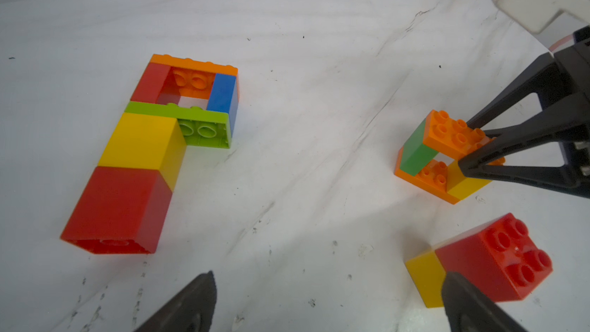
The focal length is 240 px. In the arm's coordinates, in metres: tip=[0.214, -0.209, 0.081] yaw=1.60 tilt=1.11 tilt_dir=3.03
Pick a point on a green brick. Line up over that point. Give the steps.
Green brick: pixel (417, 155)
Spot straight below the gripper: (300, 304)
Offset right in the picture ≈ 0.082 m
Offset up in the picture ≈ 0.097 m
Picture right, in the arm's axes = (cos(yaw), sin(yaw)) = (cos(1.60), sin(1.60)) = (-0.029, 1.000)
Picture up, in the arm's axes = (-sin(yaw), cos(yaw)) = (-1.000, -0.029)
Move = offset right × picture right + offset up × picture up = 0.082 × (-0.029, 1.000) + 0.097 × (-1.000, -0.029) = (-0.099, 0.079) m
Goal = tip + move = (0.214, -0.209) + (-0.099, 0.079) = (0.115, -0.130) m
Length of the move = √((-0.099)² + 0.079²) = 0.127 m
Lined up before moving (within 0.02 m)? 0.127 ≥ 0.02, so no
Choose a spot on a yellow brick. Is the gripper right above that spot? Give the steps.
Yellow brick: pixel (145, 145)
Spot straight below the gripper: (300, 304)
Offset right in the picture ≈ -0.107 m
Offset up in the picture ≈ 0.074 m
Picture right, in the arm's axes = (cos(yaw), sin(yaw)) = (cos(1.60), sin(1.60)) = (-0.029, 1.000)
Picture up, in the arm's axes = (-sin(yaw), cos(yaw)) = (-1.000, -0.029)
Move = offset right × picture right + offset up × picture up = -0.107 × (-0.029, 1.000) + 0.074 × (-1.000, -0.029) = (-0.071, -0.109) m
Goal = tip + move = (0.214, -0.209) + (-0.071, -0.109) = (0.143, -0.318) m
Length of the move = √((-0.071)² + (-0.109)²) = 0.130 m
Lined up (within 0.02 m)? 0.130 ≥ 0.02, so no
